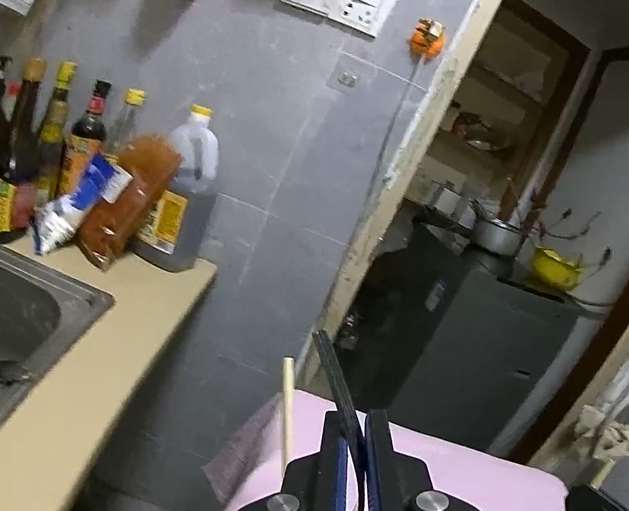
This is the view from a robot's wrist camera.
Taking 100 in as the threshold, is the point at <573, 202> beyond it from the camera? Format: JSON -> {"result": false}
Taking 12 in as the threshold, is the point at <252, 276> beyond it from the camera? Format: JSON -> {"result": true}
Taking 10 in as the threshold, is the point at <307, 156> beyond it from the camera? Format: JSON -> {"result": true}
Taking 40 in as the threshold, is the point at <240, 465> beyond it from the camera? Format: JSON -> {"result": false}
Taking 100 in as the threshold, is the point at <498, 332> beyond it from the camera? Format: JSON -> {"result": false}
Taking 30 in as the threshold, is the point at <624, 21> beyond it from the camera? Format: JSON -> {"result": true}
